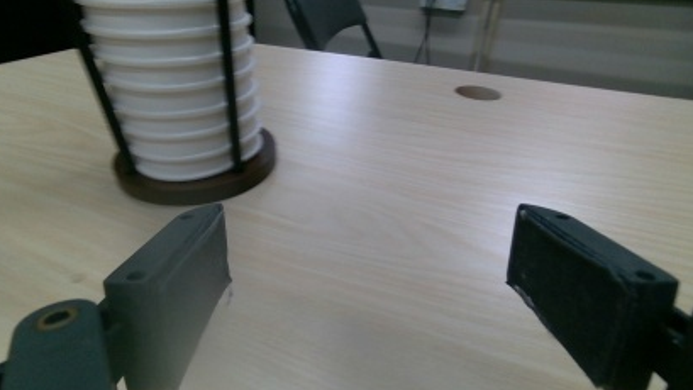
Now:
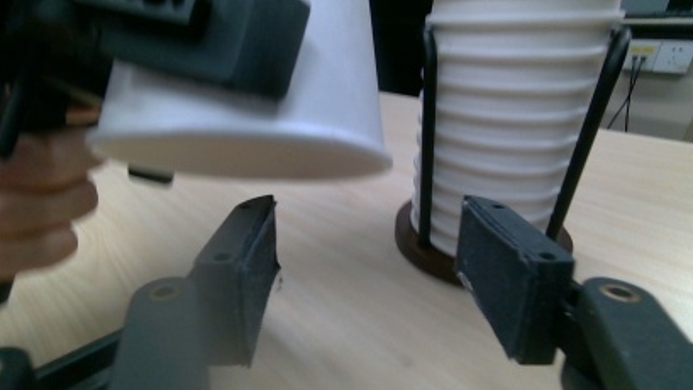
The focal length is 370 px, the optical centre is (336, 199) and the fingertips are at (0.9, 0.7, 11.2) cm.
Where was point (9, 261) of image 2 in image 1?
out of view
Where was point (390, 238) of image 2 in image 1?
[108, 174]
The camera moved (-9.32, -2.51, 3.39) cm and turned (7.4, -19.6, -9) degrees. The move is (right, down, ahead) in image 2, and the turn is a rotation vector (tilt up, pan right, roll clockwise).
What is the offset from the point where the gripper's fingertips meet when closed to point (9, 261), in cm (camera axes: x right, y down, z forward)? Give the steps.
Match in image 1: out of view, so can't triangulate
Depth ≈ 12.2 cm
Right of the camera = (x − centre x) × depth ÷ focal length = (9 − 336) × 12.2 ÷ 370 = -10.8 cm
Down from the camera = (y − centre y) × depth ÷ focal length = (261 − 199) × 12.2 ÷ 370 = 2.0 cm
From the fingertips = (right, down, depth) − fingertips = (-10.8, 2.0, 12.2) − (0.9, 0.7, 11.2) = (-11.7, 1.3, 1.0) cm
Would closing now pinch that exact spot? no
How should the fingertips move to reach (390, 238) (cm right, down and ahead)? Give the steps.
Match in image 1: (108, 174)
Lens distortion: small
With the camera's turn undone = (108, 174) rotated by (-7.4, 19.6, 9) degrees = (260, 201)
Disparity in x = 260 − 390 = -130 px
Pixels from centre = 260 − 336 = -76 px
Depth = (focal length × move right − pixels from centre × move ahead) ÷ disparity = (370 × (-9.32) − (-76) × 3.39) ÷ (-130) = (-3448.4 − (-257.64)) ÷ (-130) = -3190.76 ÷ (-130) = 24.5 cm
Right of the camera = (x − centre x) × depth ÷ focal length = (390 − 336) × 24.5 ÷ 370 = 3.6 cm
Down from the camera = (y − centre y) × depth ÷ focal length = (238 − 199) × 24.5 ÷ 370 = 2.6 cm
From the fingertips = (right, down, depth) − fingertips = (3.6, 2.6, 24.5) − (0.9, 0.7, 11.2) = (2.7, 1.9, 13.3) cm
Would closing now pinch that exact spot? no
